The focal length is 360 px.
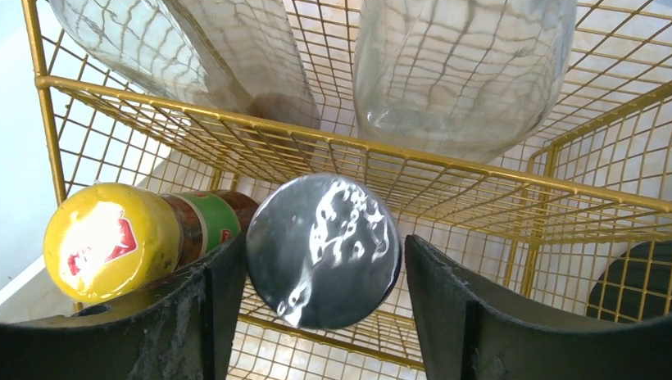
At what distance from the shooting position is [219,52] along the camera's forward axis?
0.111 metres

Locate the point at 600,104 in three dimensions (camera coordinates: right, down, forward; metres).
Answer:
(0.226, -0.073, 0.301)

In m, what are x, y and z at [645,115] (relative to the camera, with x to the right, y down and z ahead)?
(0.262, -0.063, 0.298)

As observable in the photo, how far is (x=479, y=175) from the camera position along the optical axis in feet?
0.388

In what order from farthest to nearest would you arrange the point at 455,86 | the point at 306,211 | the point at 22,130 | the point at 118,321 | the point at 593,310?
the point at 22,130 > the point at 593,310 > the point at 306,211 > the point at 455,86 > the point at 118,321

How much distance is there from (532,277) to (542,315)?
214 millimetres

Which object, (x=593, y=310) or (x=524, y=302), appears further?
(x=593, y=310)

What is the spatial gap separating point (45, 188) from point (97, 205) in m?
0.335

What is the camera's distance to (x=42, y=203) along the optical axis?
0.340 m

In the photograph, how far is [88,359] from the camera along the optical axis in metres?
0.053

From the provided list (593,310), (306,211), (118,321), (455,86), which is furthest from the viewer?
(593,310)

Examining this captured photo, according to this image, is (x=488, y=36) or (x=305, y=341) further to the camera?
(x=305, y=341)

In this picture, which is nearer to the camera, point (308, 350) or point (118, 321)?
point (118, 321)

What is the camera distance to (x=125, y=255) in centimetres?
9.0

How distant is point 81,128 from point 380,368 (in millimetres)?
361

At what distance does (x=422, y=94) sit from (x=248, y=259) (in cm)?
8.2

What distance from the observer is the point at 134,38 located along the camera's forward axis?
0.101m

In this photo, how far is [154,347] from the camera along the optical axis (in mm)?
72

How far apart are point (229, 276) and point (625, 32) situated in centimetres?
38.4

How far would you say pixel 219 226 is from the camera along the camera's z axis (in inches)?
5.39

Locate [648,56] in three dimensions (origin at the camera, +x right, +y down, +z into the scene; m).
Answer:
(0.269, -0.115, 0.303)

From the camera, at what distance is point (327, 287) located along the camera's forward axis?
123 mm

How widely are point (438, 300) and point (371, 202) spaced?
0.040 metres
